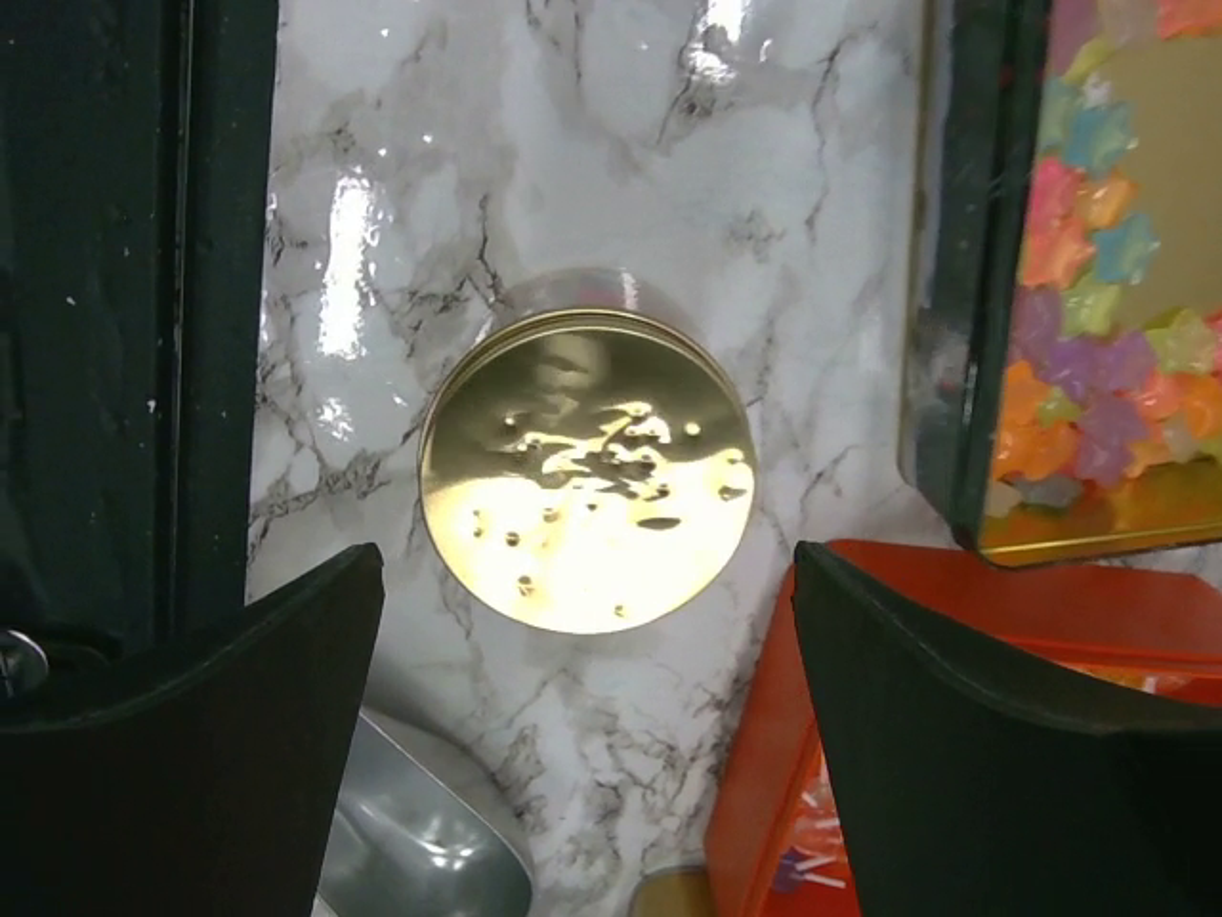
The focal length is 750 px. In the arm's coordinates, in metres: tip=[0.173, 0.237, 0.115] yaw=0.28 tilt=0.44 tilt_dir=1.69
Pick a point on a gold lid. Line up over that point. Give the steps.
Gold lid: pixel (587, 453)
Going straight down, the gripper lands at: (579, 479)
Error right in the picture ≈ 0.002 m
Error up in the picture ≈ 0.006 m
Picture right, in the arm's axes = (cos(yaw), sin(yaw)) = (cos(0.28), sin(0.28)) = (0.961, 0.276)
Picture up, in the arm's axes = (-sin(yaw), cos(yaw)) = (-0.276, 0.961)
Move = error right × picture right + error up × picture up = 0.002 × (0.961, 0.276) + 0.006 × (-0.276, 0.961) = (0.000, 0.006) m
Target = tip + move = (0.173, 0.237) + (0.000, 0.006) = (0.173, 0.243) m
Distance to move = √(0.000² + 0.006²) = 0.006 m
Lined up to begin with (within 0.02 m)? 0.006 < 0.02, so yes
